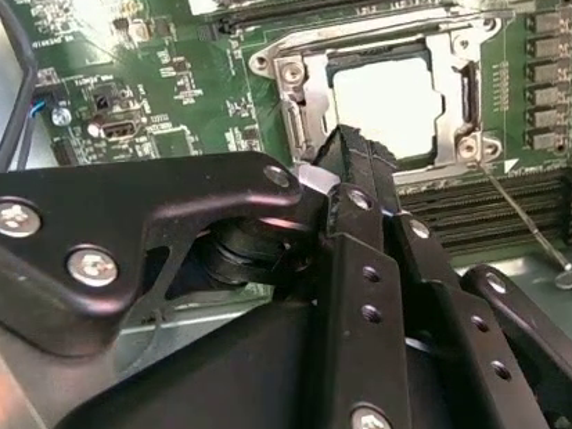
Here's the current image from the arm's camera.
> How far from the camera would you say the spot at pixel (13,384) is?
2.6 inches
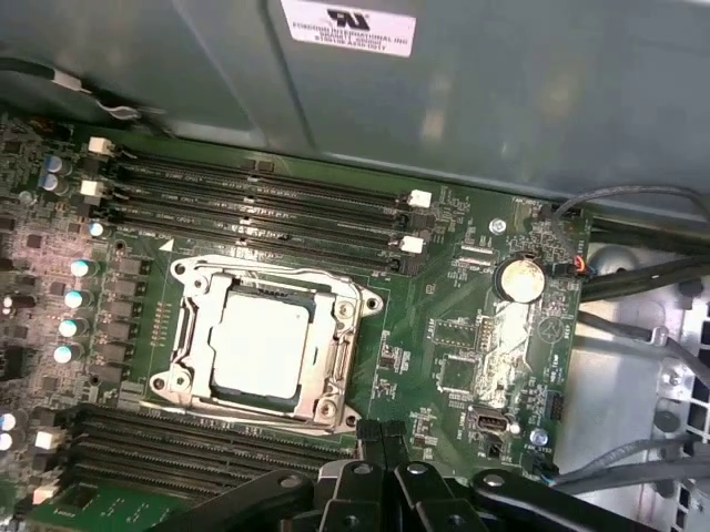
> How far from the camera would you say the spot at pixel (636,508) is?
8.5 inches
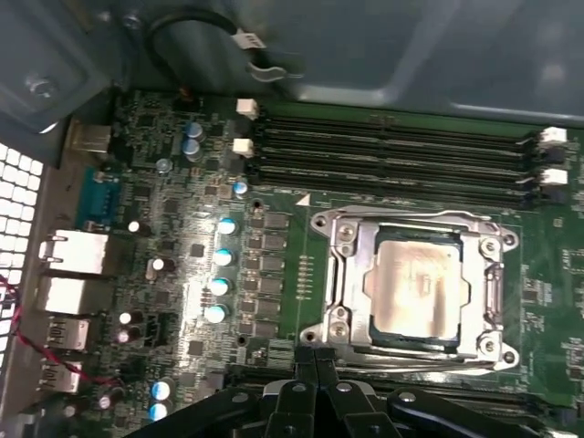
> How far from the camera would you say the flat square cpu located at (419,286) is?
6.6 inches
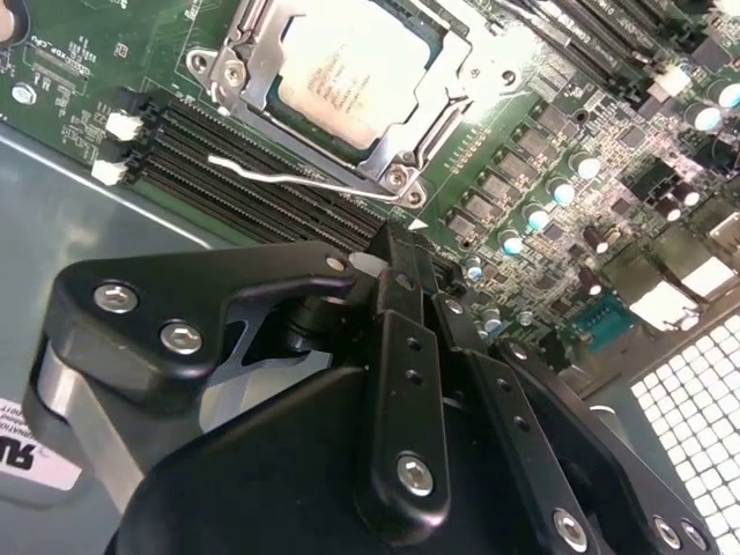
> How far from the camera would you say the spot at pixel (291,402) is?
2.9 inches
